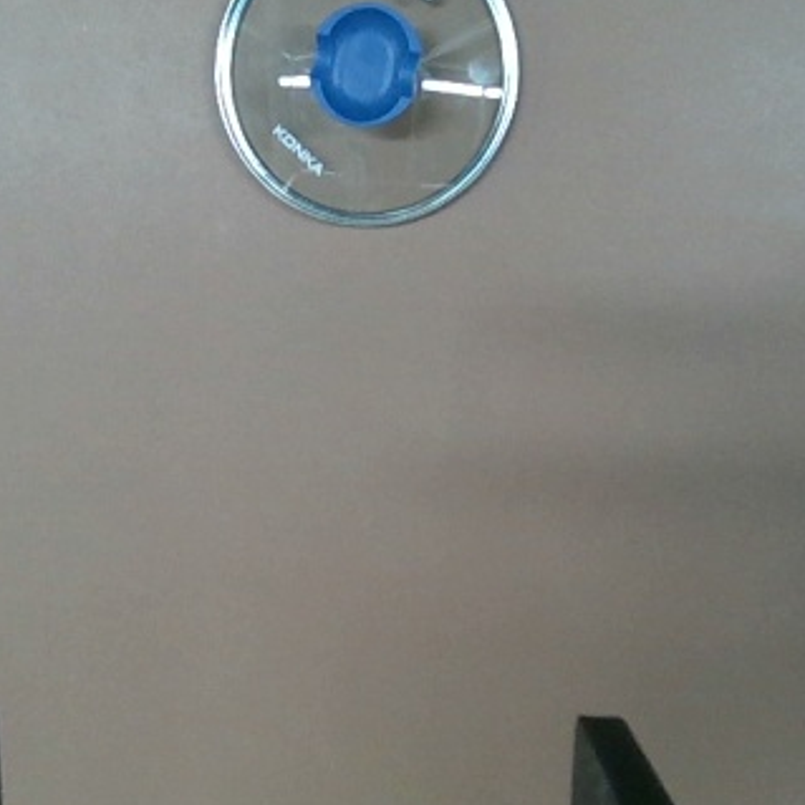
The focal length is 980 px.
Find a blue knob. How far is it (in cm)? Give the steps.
Pixel: (367, 74)
Opposite edges: (359, 123), (374, 3)
Apparent size = √((374 - 359)² + (123 - 3)²) = 121 px
Real size ≈ 6.1 cm
Depth = focal length × real size / apparent size = 980 × 6.1 / 121 = 49.4 cm
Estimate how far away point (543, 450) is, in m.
0.60
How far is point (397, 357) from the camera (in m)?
0.59
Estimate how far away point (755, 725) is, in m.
0.64
